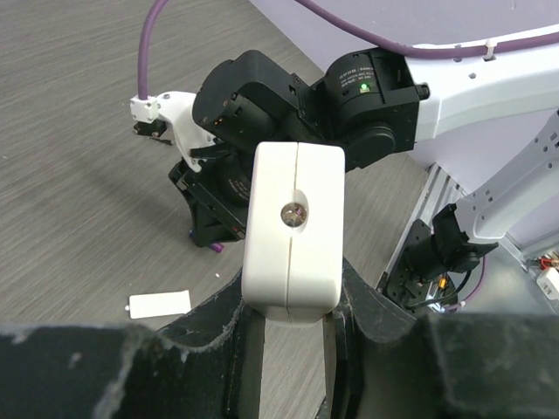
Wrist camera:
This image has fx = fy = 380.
**which of point column 229, row 80 and point column 319, row 67 does the camera see from farther away**
Point column 319, row 67

**which of point column 433, row 295 and point column 12, row 388 does the camera see from farther away**
Point column 433, row 295

**which of point column 298, row 291 and point column 127, row 60 does the camera see from farther away**
Point column 127, row 60

**What is the depth value of point column 357, row 349?**
6.7 cm

**how far away is point column 319, row 67 from point column 357, row 349**
80.9 cm

